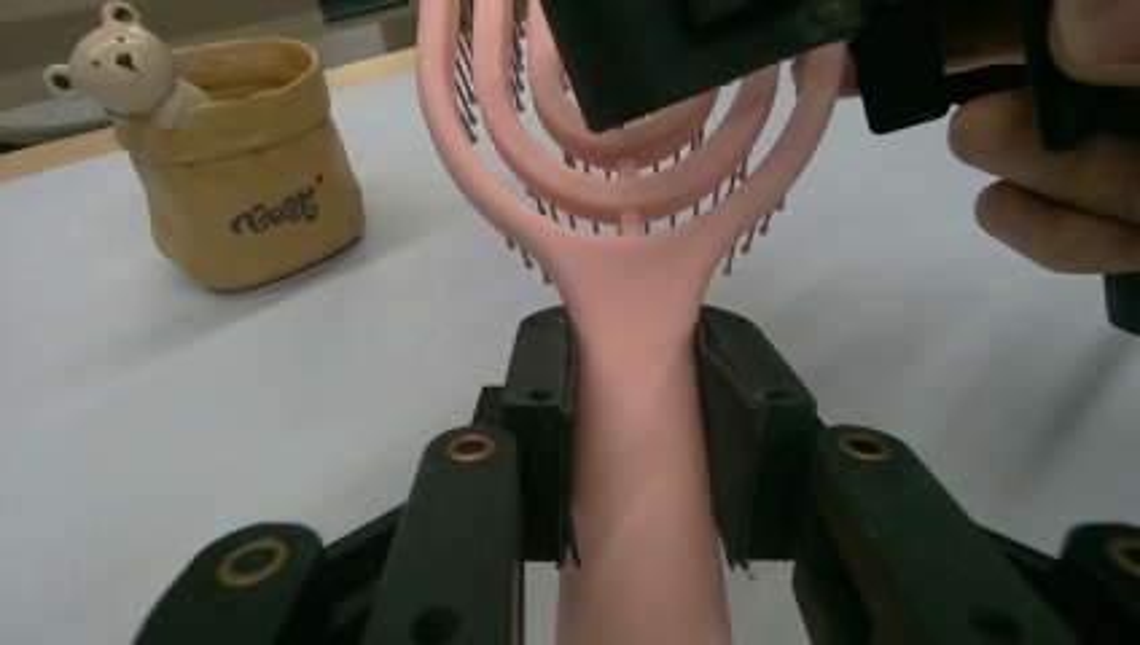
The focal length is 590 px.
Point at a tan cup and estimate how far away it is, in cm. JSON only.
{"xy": [248, 178], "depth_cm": 21.6}
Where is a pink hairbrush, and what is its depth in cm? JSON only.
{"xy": [668, 584], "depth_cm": 7.5}
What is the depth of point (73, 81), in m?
0.178
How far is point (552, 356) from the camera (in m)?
0.078
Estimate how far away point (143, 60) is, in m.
0.181
